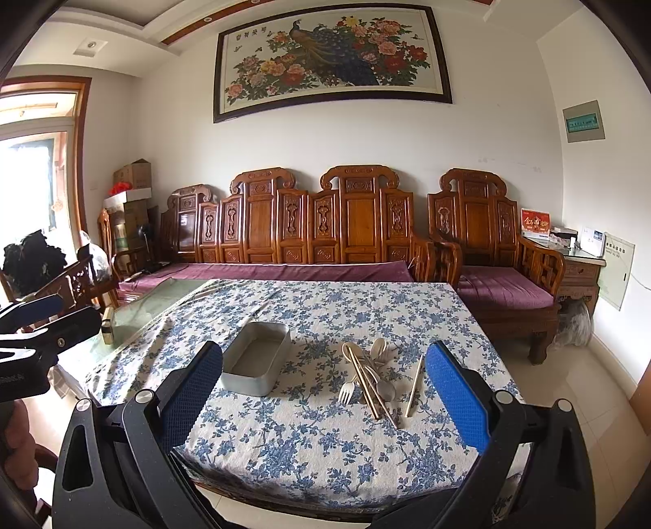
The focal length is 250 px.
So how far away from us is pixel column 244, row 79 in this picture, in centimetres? It's 146.8 centimetres away.
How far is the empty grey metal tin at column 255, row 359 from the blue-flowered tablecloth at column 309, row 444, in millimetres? Somewhere around 277 millimetres.
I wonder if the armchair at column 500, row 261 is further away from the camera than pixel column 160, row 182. no
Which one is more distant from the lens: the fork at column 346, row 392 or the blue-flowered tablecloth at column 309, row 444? The fork lies farther out.
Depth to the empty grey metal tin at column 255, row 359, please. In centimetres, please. 57.1 centimetres, roughly.
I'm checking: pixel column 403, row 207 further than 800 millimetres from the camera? yes
